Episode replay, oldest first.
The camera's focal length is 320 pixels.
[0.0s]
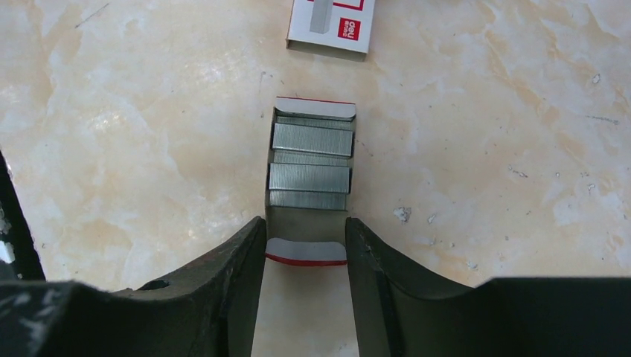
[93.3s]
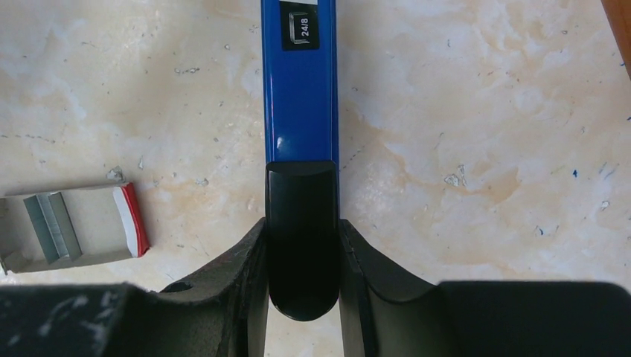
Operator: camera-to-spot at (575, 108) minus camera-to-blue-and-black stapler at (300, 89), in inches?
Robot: 1.8 inches
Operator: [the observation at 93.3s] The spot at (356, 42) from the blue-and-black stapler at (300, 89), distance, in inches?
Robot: 2.1 inches
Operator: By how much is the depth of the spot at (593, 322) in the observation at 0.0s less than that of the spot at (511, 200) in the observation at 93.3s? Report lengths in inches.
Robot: 5.3 inches
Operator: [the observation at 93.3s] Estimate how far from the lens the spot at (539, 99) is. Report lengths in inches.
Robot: 6.1 inches
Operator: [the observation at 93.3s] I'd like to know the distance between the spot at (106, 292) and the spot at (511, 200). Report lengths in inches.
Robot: 7.2 inches
